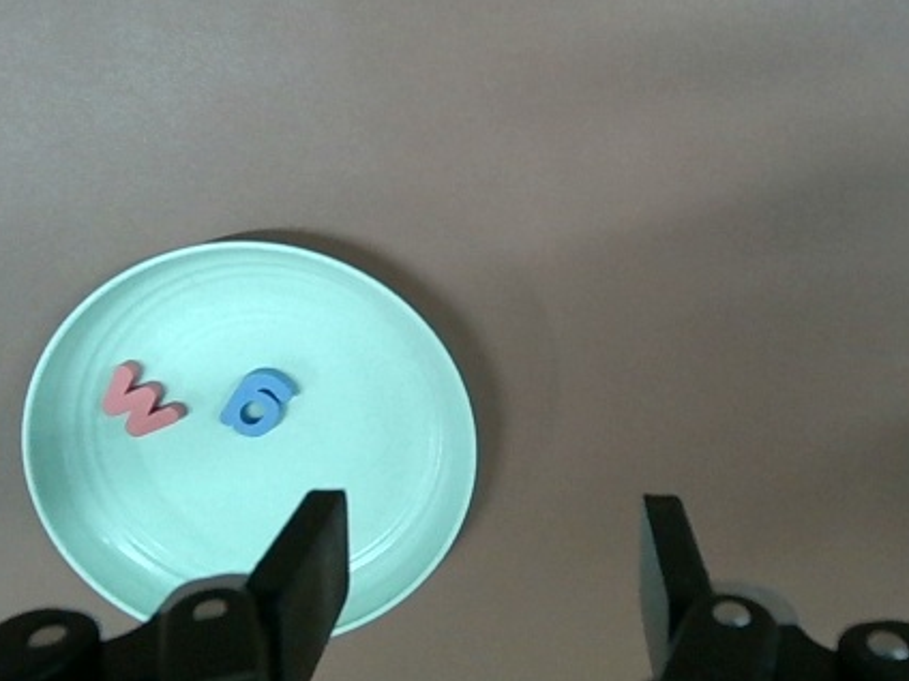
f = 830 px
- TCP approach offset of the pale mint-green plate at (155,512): 225 mm
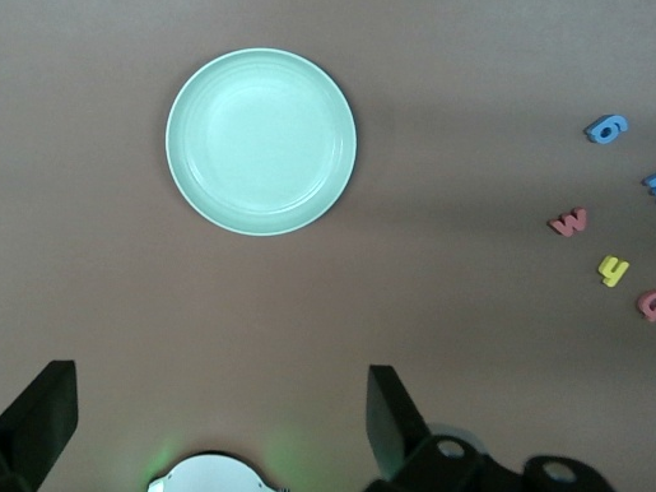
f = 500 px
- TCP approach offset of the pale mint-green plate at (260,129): 380 mm
